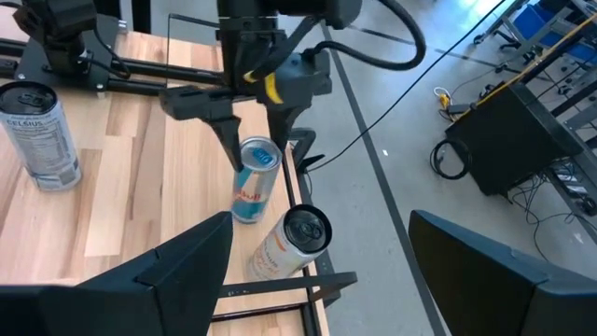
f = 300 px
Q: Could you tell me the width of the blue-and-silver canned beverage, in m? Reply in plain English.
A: The real width of the blue-and-silver canned beverage is roughly 0.048 m.
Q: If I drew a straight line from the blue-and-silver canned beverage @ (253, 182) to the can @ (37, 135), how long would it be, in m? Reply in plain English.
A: The can lies at a distance from the blue-and-silver canned beverage of about 0.248 m.
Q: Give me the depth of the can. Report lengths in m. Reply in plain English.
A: In this image, the depth of the can is roughly 0.338 m.
